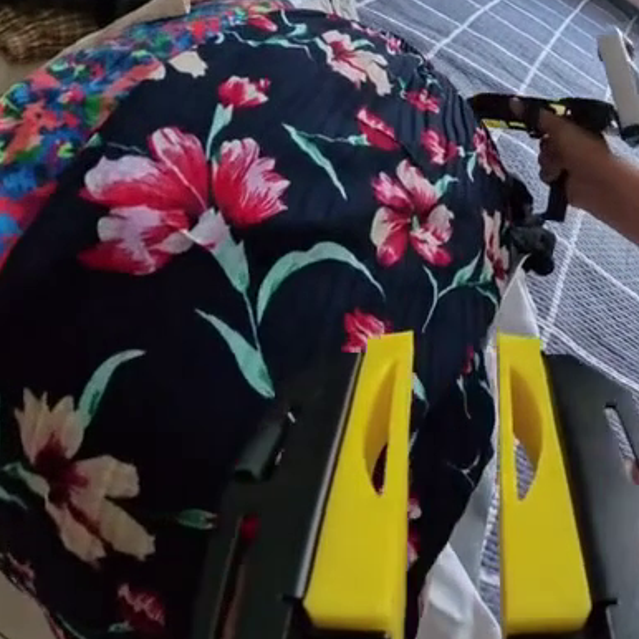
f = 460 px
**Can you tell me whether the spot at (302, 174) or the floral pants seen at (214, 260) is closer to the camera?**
The floral pants seen at (214, 260), by the look of it.

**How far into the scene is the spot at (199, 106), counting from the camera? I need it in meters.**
Somewhere near 0.243 meters.

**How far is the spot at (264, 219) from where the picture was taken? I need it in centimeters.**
23.5 centimeters from the camera.

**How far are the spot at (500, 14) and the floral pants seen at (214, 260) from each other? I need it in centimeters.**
It comes to 112.2 centimeters.

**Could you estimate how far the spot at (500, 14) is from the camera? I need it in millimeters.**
The camera is 945 millimeters from the spot at (500, 14).

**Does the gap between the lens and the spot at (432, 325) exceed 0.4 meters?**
no

